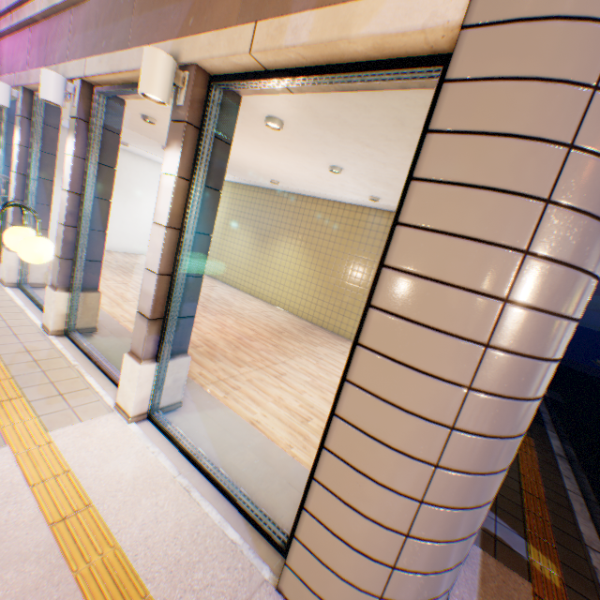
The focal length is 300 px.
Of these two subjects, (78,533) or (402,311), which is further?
(78,533)

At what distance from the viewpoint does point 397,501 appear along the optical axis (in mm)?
1985

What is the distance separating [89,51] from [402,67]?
4.85m

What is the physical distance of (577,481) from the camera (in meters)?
5.84

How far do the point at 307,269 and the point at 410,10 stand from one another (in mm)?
9304

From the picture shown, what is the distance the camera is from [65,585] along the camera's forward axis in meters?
2.17

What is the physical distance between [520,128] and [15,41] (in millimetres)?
9639

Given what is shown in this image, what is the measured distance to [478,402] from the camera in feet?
5.95

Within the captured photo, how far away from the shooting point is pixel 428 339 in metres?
1.82

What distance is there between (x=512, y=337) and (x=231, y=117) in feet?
12.1

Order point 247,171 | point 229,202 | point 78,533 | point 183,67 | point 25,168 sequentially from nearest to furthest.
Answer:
point 78,533 < point 183,67 < point 25,168 < point 247,171 < point 229,202

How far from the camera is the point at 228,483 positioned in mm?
3297

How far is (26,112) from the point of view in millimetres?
6246

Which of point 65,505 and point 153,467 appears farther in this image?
point 153,467

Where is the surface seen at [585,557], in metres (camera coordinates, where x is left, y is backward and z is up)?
(-3.59, -3.77, -3.24)

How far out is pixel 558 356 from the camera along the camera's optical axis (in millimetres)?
1924

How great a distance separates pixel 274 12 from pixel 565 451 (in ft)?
32.1

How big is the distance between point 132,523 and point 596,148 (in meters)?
4.28

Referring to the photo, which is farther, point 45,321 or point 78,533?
point 45,321

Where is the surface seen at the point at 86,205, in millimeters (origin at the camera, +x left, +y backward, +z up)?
(3646, -5129, 1611)

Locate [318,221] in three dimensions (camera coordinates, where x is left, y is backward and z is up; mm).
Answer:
(-662, -10867, 2836)

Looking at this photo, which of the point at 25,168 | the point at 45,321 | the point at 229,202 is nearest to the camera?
the point at 45,321

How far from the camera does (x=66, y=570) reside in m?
2.26
